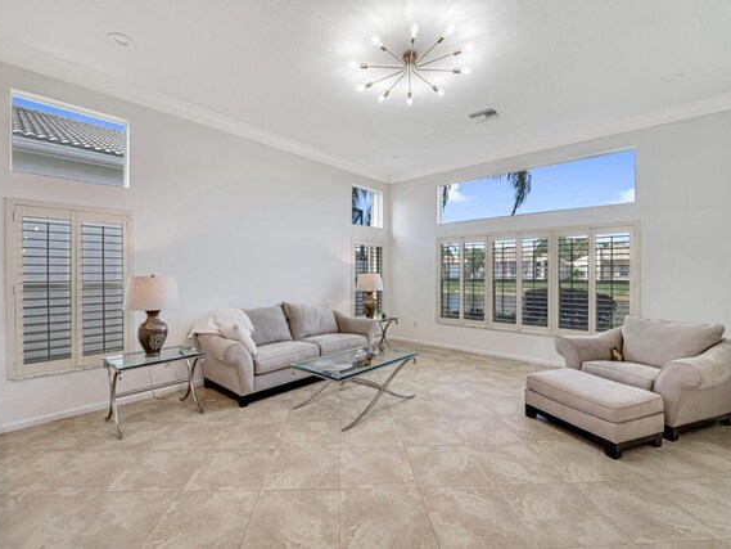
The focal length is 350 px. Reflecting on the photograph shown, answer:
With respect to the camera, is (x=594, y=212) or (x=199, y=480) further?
(x=594, y=212)

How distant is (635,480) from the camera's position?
227 cm

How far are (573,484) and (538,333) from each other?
123 inches

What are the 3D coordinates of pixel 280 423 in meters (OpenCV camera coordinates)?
(-0.75, 1.31, 3.01)

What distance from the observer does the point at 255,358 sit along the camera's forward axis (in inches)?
137

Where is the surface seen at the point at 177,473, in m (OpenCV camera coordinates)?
(-1.24, 1.32, 2.24)

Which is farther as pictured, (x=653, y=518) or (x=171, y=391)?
(x=171, y=391)

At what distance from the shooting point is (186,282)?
12.7 ft

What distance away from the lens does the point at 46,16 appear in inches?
96.8

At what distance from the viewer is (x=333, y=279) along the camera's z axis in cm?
571

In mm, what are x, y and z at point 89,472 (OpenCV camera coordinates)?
(-1849, 1320, 2237)

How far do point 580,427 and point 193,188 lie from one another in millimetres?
4441

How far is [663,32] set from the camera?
2.79 metres

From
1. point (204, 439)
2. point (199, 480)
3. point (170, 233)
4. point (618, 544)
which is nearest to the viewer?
point (618, 544)

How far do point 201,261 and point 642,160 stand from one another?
17.9 ft

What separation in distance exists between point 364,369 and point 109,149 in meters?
3.36

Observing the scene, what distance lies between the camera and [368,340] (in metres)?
4.82

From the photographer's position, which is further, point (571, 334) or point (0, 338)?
point (571, 334)

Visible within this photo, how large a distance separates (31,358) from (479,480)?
146 inches

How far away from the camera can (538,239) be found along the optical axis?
514cm

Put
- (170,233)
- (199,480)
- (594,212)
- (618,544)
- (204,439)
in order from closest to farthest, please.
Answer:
(618,544)
(199,480)
(204,439)
(170,233)
(594,212)

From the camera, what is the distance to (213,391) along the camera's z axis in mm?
3813

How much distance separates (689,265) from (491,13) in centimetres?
361
